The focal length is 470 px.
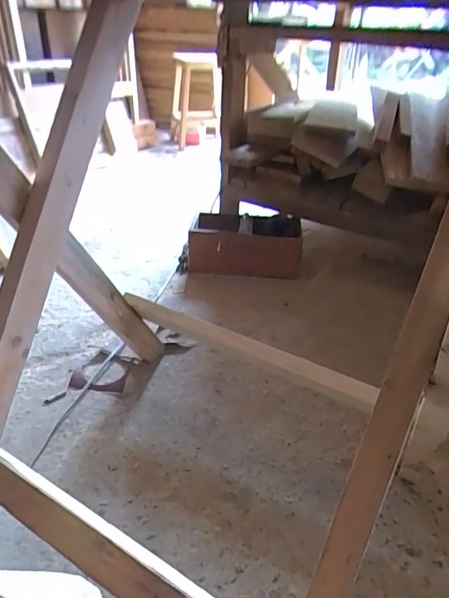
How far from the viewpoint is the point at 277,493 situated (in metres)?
0.755

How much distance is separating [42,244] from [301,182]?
1.106 meters

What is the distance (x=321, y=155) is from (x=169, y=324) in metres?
0.717

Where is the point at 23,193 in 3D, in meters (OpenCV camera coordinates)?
(-0.265, -0.139, 0.615)

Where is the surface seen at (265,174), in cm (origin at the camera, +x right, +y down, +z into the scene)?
(13.7, -41.4, 155.0)

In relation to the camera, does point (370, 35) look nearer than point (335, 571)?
No

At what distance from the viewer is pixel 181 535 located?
0.682 m

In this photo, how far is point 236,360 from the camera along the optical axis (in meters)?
1.048

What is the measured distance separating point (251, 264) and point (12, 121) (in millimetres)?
1532

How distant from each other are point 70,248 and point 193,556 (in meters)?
0.480

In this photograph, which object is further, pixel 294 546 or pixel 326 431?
pixel 326 431

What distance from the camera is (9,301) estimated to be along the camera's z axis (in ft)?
2.081

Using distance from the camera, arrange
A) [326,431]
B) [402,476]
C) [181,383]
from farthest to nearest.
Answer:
[181,383] → [326,431] → [402,476]

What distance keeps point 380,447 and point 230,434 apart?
1.594ft

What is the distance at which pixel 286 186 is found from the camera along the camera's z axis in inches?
62.59

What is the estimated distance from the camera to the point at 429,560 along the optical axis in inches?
26.47

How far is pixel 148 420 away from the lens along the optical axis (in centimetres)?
87.7

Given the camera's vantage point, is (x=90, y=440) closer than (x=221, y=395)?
Yes

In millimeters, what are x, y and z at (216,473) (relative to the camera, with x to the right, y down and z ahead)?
(-14, 293, 780)

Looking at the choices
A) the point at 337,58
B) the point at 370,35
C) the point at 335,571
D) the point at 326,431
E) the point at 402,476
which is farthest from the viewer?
the point at 337,58

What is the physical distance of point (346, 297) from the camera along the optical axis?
4.539 feet

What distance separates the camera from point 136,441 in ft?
2.731

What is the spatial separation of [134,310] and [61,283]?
504 mm
